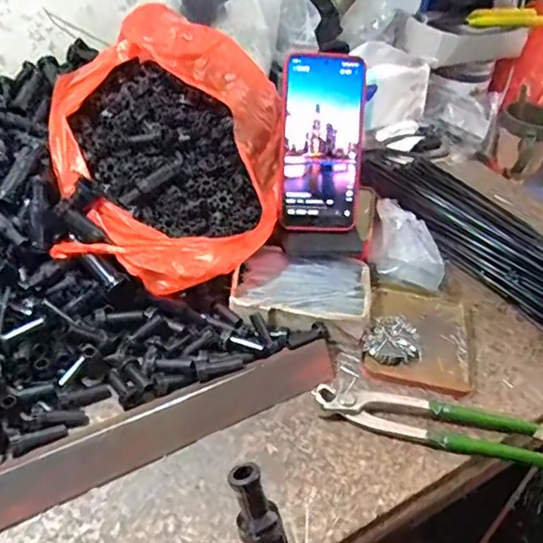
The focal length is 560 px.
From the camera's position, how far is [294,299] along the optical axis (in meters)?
0.52

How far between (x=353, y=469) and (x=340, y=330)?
129 millimetres

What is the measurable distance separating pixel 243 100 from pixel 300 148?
0.07 m

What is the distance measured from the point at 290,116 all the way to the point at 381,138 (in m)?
0.31

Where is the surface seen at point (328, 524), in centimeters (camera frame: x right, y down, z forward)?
(4.0, 17.9, 39.7)

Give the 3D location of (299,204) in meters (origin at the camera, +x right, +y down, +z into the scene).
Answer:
(0.027, -0.065, 0.547)

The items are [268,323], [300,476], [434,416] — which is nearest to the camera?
[300,476]

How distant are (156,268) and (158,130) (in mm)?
155

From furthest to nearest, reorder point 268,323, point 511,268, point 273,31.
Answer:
point 273,31 → point 511,268 → point 268,323

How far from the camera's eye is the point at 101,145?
0.54 meters

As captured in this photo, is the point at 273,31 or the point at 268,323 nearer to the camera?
the point at 268,323

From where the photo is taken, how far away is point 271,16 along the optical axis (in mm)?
752

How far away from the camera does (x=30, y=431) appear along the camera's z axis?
16.39 inches

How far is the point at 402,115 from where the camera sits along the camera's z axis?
0.80 m

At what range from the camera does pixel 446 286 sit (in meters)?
0.60

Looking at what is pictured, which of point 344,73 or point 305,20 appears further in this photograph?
point 305,20

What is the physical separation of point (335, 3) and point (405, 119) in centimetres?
21.9

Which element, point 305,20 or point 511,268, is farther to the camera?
point 305,20

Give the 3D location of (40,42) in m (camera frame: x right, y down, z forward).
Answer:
(-0.293, -0.291, 0.722)

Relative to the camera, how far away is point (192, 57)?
54.4 cm

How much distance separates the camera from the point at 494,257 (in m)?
0.59

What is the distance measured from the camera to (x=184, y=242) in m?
0.49

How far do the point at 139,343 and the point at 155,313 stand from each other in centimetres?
2.9
